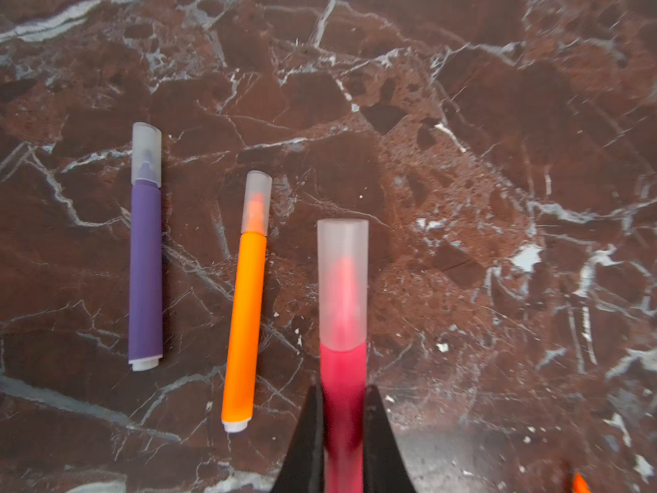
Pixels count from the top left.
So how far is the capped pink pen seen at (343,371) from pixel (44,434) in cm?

18.5 centimetres

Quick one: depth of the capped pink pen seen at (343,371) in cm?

8.4 centimetres

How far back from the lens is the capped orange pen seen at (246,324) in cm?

15.5 centimetres

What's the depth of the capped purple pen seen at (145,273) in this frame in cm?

16.2 centimetres

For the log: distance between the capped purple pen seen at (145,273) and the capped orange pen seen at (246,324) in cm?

6.4 centimetres

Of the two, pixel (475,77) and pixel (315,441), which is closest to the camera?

Pixel (315,441)

